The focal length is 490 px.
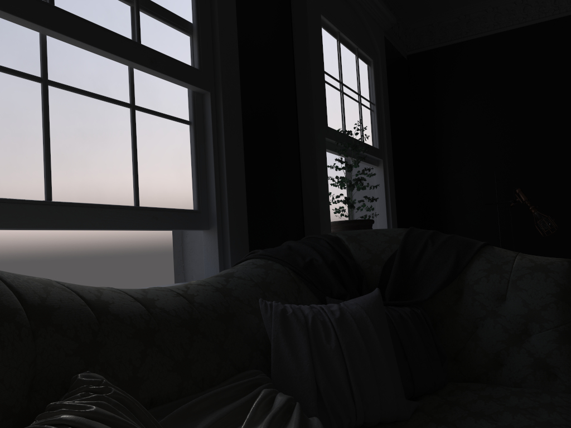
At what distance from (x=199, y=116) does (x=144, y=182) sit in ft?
1.75

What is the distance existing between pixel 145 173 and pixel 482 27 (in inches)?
210

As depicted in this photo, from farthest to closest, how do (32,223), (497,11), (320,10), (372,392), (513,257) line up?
(497,11), (320,10), (513,257), (32,223), (372,392)

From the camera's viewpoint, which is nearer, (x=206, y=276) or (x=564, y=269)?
(x=564, y=269)

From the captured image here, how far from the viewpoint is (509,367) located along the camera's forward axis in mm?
2111

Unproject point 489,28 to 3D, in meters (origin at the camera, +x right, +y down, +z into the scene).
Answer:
(2.48, -2.38, 6.01)

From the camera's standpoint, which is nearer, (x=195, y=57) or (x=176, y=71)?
(x=176, y=71)

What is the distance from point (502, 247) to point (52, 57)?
5427 mm

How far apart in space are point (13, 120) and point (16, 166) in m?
0.16

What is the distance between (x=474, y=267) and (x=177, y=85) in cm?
168

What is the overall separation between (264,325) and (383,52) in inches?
165

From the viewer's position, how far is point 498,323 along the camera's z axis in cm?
214

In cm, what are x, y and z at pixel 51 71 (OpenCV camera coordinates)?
(-88, -58, 187)

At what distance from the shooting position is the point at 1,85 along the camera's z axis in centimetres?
170

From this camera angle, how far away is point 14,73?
1.73 metres

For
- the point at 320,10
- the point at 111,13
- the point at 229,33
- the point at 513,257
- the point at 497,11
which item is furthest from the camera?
the point at 497,11

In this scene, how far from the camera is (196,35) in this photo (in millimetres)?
2535

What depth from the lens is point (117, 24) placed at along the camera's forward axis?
2.10 meters

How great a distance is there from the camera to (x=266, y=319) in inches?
66.4

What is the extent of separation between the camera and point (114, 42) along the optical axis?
6.70 ft

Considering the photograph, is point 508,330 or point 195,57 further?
point 195,57

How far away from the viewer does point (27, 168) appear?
1.75 m

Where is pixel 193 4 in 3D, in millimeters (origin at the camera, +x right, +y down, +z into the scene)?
(-476, -1133, 2549)
